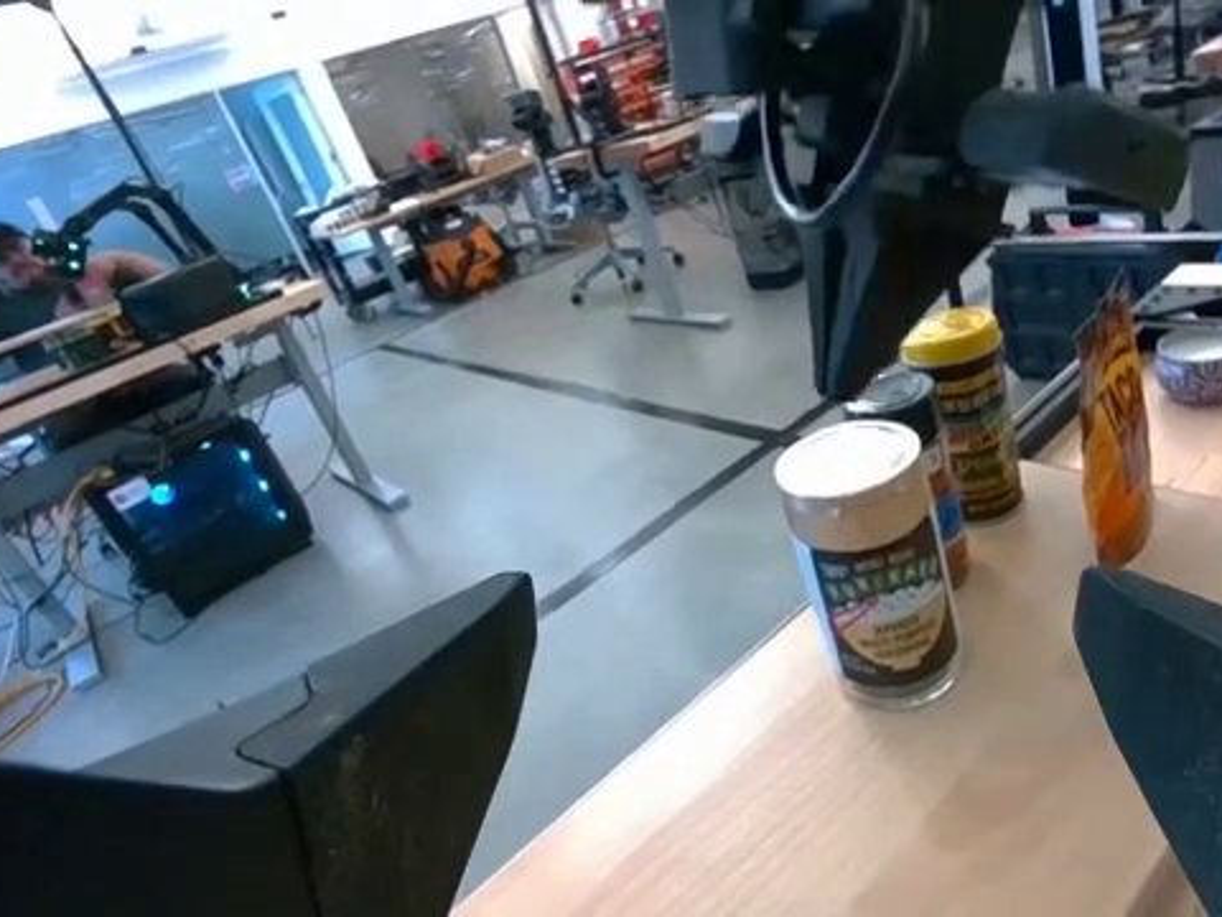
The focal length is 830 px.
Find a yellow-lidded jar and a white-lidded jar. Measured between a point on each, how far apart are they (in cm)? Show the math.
Yellow-lidded jar: pixel (955, 340), depth ≈ 40.5 cm
White-lidded jar: pixel (854, 485), depth ≈ 30.8 cm
Gap across the image ≈ 9.5 cm
Depth gap = 40.5 - 30.8 = 9.7 cm
Straight-line distance = √(gap across the image² + depth gap²) = √(9.5² + 9.7²) = 13.6 cm
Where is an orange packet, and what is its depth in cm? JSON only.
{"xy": [1113, 424], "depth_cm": 36.5}
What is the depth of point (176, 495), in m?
2.553
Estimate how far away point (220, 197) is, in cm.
449.0
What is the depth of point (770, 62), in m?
0.228
